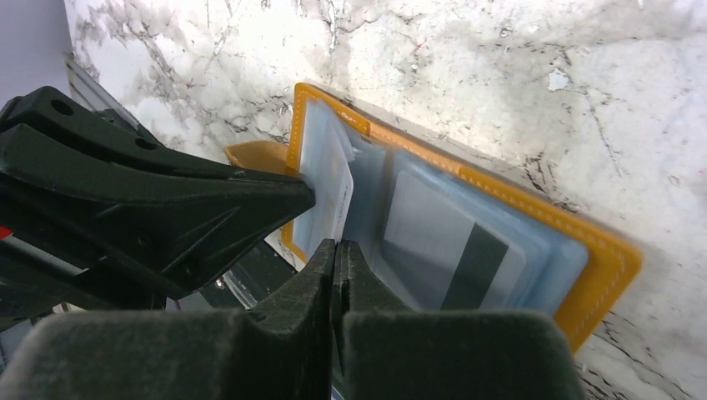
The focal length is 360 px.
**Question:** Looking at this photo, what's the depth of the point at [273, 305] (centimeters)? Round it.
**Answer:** The point at [273, 305] lies at roughly 8 centimeters from the camera.

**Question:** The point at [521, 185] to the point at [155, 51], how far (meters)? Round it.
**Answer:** The Euclidean distance from the point at [521, 185] to the point at [155, 51] measures 0.32 meters.

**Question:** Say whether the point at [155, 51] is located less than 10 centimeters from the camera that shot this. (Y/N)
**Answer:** N.

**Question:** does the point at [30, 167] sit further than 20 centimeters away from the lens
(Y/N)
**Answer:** N.

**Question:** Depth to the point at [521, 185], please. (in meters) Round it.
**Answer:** In camera coordinates, the point at [521, 185] has a depth of 0.12 meters.

